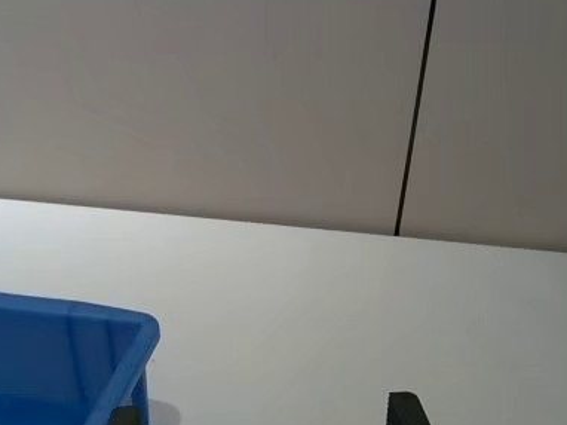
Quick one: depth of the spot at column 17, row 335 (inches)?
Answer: 12.6 inches
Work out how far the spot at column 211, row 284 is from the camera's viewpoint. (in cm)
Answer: 47.0 centimetres
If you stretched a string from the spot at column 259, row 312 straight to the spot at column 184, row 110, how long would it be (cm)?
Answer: 20.7 centimetres
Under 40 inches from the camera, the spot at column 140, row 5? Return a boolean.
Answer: true
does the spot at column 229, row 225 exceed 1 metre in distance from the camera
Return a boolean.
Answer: false
